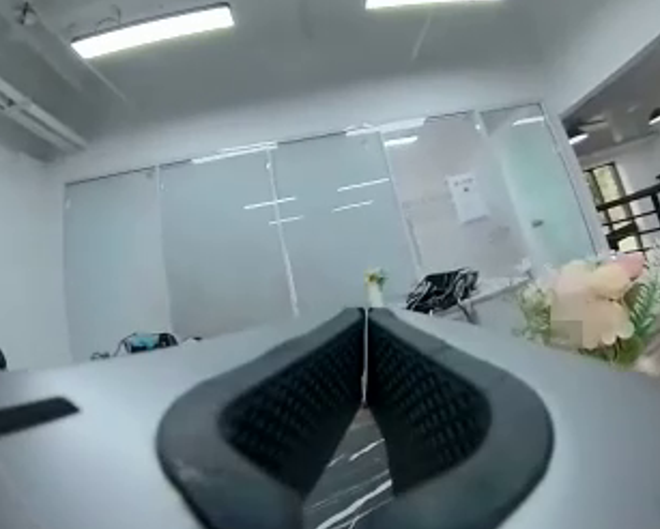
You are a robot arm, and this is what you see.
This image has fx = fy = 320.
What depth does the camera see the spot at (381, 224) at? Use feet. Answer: approx. 9.5 feet
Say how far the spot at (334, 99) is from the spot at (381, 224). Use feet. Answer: approx. 4.4 feet
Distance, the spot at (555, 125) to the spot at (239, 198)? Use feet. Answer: approx. 11.4 feet
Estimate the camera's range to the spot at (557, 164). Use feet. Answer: approx. 9.5 feet
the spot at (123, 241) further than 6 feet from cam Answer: yes
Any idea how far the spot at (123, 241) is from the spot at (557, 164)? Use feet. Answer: approx. 14.9 feet
